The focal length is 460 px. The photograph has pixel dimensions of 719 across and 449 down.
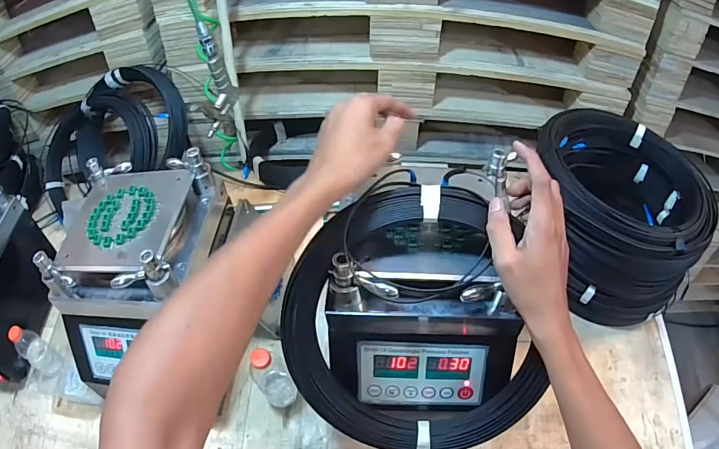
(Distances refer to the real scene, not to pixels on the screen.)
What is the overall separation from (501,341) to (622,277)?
24.5 cm

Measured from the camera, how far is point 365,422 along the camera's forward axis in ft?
1.61

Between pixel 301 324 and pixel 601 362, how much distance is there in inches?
20.68

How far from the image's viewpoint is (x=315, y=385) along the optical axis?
1.603 feet

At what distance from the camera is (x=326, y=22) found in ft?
2.90

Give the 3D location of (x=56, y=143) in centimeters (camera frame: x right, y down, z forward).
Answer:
(-72.2, -22.4, 90.7)

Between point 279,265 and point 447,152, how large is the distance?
837mm

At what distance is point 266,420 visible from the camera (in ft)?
2.05

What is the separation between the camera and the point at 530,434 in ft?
1.94

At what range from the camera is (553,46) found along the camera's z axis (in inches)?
39.70

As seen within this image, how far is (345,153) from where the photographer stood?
16.48 inches

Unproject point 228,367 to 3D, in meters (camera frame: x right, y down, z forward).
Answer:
(-0.091, 0.096, 0.293)

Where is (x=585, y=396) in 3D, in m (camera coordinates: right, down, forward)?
(0.204, 0.150, 0.352)

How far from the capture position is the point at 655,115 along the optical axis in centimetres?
90.7

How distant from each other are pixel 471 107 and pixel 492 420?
0.71 m

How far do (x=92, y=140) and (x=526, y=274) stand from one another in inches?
39.97

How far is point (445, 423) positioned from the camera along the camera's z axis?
497 mm
